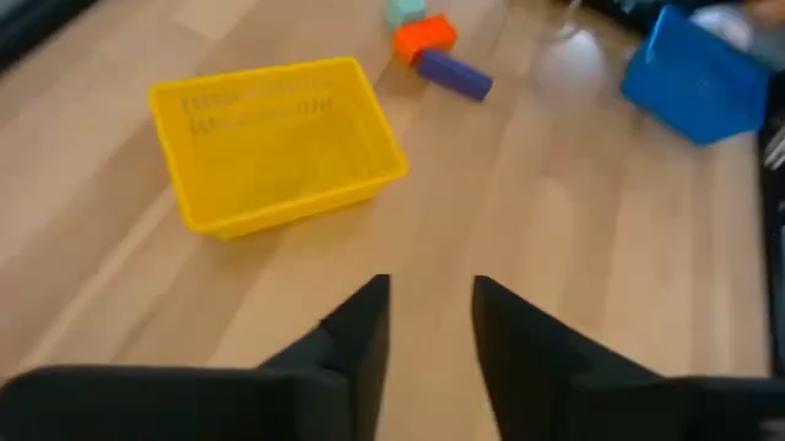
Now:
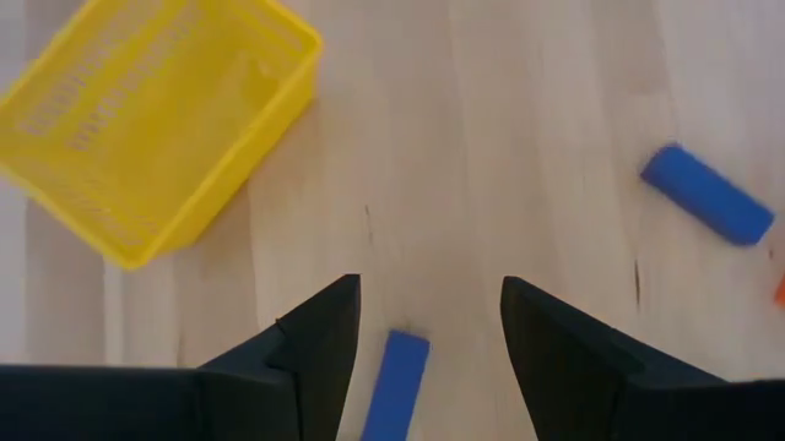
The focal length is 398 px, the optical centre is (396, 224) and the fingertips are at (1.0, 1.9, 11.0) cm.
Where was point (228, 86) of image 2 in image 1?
[314, 158]
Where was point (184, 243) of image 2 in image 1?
[225, 236]
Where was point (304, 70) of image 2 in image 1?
[380, 180]
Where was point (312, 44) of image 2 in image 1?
[393, 168]
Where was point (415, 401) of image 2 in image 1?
out of view
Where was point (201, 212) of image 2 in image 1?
[256, 223]
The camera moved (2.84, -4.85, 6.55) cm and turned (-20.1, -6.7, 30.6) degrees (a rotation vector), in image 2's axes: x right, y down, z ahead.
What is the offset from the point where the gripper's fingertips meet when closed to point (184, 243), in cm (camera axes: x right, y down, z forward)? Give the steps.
Match in image 1: (225, 236)
Lens distortion: small
Without the rotation = (225, 236) rotated by (20.1, 6.7, -30.6) degrees = (267, 175)
Parallax in x = 267 − 184 = 83 px
Pixels from centre = 267 − 396 = -129 px
Depth = (focal length × move right − pixels from centre × move ahead) / parallax = (398 × 2.84 − (-129) × 6.55) / 83 = (1130.32 − (-844.95)) / 83 = 1975.27 / 83 = 23.8 cm
Right of the camera = (x − centre x) × depth / focal length = (184 − 396) × 23.8 / 398 = -12.7 cm
Down from the camera = (y − centre y) × depth / focal length = (243 − 224) × 23.8 / 398 = 1.1 cm
Offset = (right, down, depth) − fingertips = (-12.7, 1.1, 23.8) − (1.0, 1.9, 11.0) = (-13.7, -0.8, 12.8) cm
Between the fingers? no
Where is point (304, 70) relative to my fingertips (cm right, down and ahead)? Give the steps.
Match in image 1: (380, 180)
Lens distortion: small
Without the rotation = (380, 180) rotated by (20.1, 6.7, -30.6) degrees = (364, 37)
Parallax in x = 364 − 304 = 60 px
Pixels from centre = 364 − 396 = -32 px
Depth = (focal length × move right − pixels from centre × move ahead) / parallax = (398 × 2.84 − (-32) × 6.55) / 60 = (1130.32 − (-209.6)) / 60 = 1339.92 / 60 = 22.3 cm
Right of the camera = (x − centre x) × depth / focal length = (304 − 396) × 22.3 / 398 = -5.2 cm
Down from the camera = (y − centre y) × depth / focal length = (70 − 224) × 22.3 / 398 = -8.6 cm
Offset = (right, down, depth) − fingertips = (-5.2, -8.6, 22.3) − (1.0, 1.9, 11.0) = (-6.2, -10.5, 11.3) cm
Between the fingers? no
